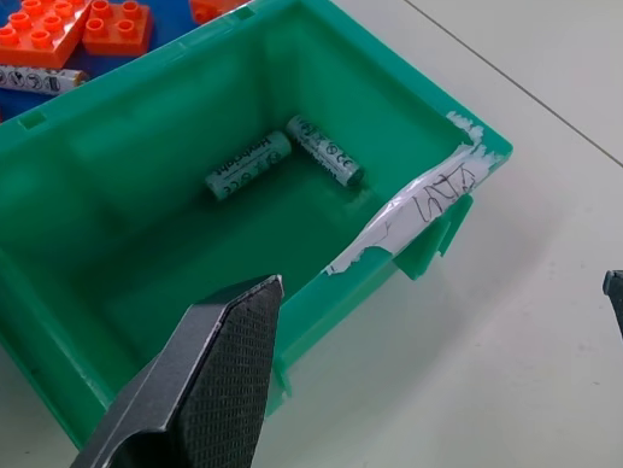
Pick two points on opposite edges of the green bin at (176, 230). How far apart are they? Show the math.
Real size ≈ 17.8 cm
Endpoints: (23, 372), (381, 42)
Size in the image = sqrt((381 - 23)^2 + (372 - 42)^2) = 487 px
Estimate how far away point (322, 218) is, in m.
0.25
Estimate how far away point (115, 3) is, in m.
0.28
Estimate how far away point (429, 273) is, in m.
0.24
